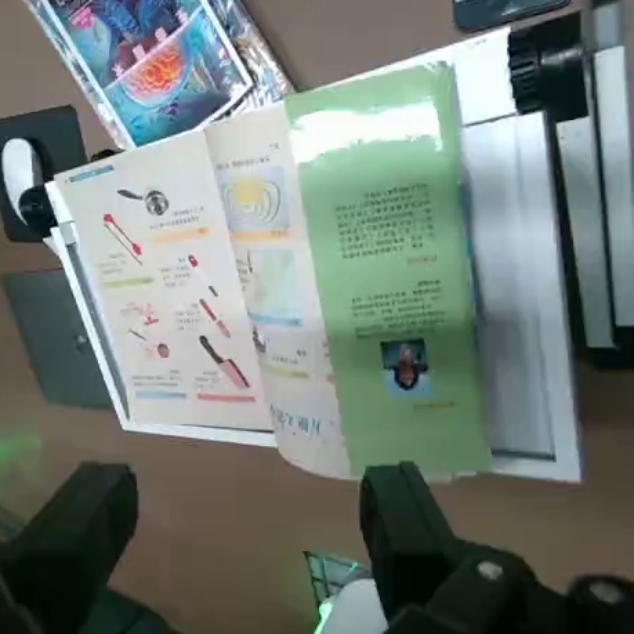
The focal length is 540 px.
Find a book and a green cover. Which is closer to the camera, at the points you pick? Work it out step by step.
Book: at (275, 250), depth: about 33.4 cm
Green cover: at (373, 140), depth: about 29.0 cm
Compare the depths: 29.0 < 33.4
Answer: green cover
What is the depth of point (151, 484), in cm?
78.2
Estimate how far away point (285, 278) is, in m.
0.34
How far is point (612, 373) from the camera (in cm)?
40.3
